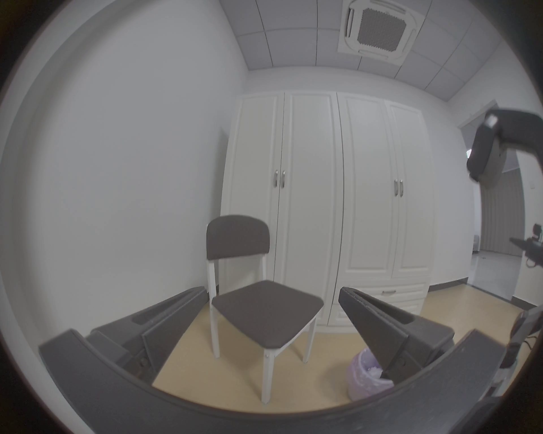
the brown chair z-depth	0.485 m
